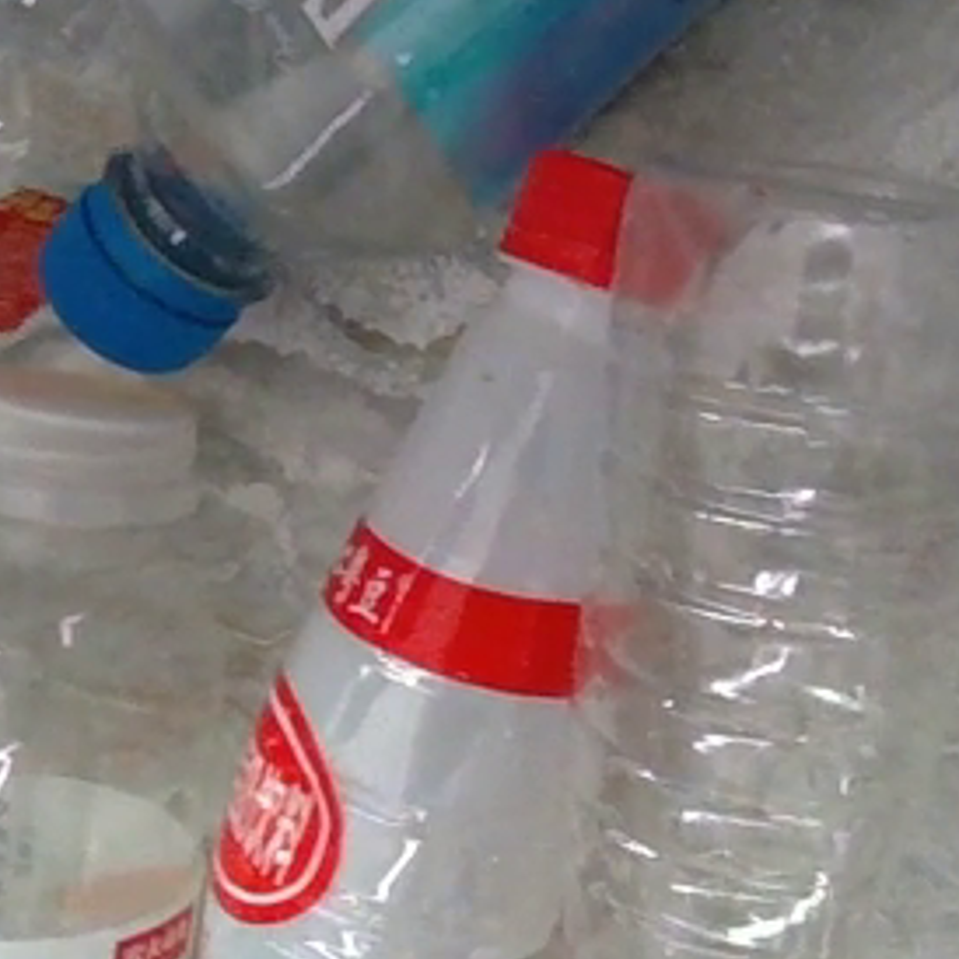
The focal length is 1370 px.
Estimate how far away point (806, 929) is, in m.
0.210
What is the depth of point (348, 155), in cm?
19.0
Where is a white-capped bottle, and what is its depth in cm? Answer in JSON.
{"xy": [12, 705], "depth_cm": 23.6}
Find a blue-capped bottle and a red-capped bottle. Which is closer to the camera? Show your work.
Blue-capped bottle: pixel (397, 5), depth ≈ 17.4 cm
Red-capped bottle: pixel (397, 845), depth ≈ 20.0 cm
Comparison: 17.4 < 20.0
Answer: blue-capped bottle
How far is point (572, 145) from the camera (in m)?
0.218
